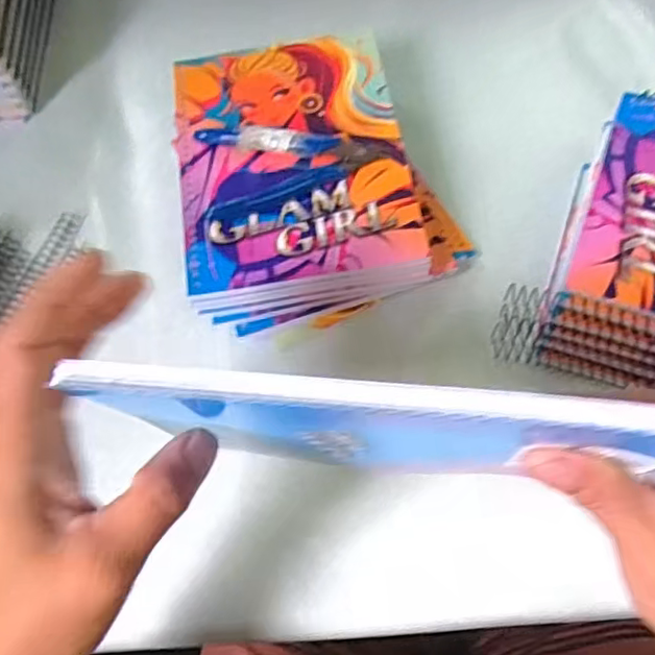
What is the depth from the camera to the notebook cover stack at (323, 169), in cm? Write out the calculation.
Opposite edges: (184, 250), (475, 250)
True size across the view ≈ 19.7 cm
Size in the image = 475 - 184 = 291 px
Focal length ≈ 630 px
Distance from the camera = focal length * true size / size in the image = 630 * 19.7 / 291 = 42.6 cm
